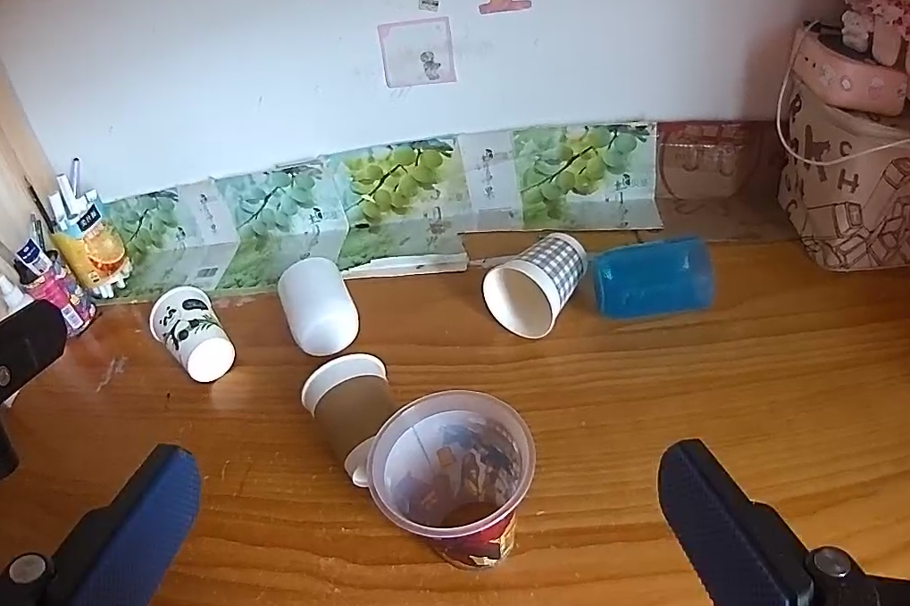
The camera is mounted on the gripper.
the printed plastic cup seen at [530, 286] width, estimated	2.3 inches
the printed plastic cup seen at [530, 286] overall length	3.8 inches
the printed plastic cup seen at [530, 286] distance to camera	18.4 inches
